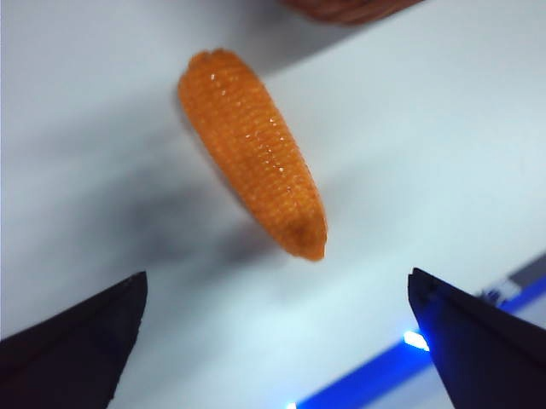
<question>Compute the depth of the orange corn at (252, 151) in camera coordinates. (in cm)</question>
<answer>21 centimetres.</answer>
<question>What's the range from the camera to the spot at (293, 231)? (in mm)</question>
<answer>219 millimetres.</answer>
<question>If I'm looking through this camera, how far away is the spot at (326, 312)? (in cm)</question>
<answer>26 centimetres.</answer>
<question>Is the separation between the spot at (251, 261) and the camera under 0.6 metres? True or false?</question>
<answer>True.</answer>
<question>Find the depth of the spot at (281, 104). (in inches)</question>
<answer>10 inches.</answer>
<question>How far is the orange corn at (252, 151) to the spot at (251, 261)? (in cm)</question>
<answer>8 centimetres.</answer>
